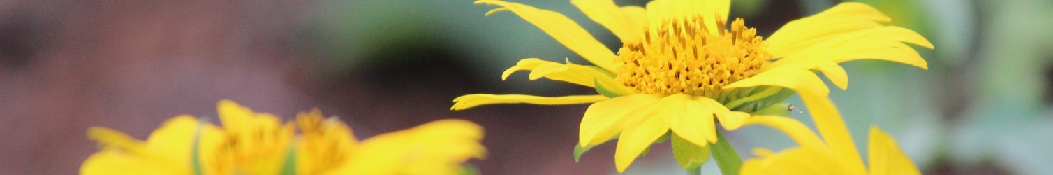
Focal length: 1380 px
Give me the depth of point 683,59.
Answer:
14.0 cm
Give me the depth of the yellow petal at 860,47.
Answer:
13.4 cm
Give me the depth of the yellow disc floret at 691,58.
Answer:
14.1 cm
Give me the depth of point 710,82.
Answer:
13.7 cm
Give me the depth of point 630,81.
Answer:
14.0 cm
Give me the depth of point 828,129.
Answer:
10.8 cm
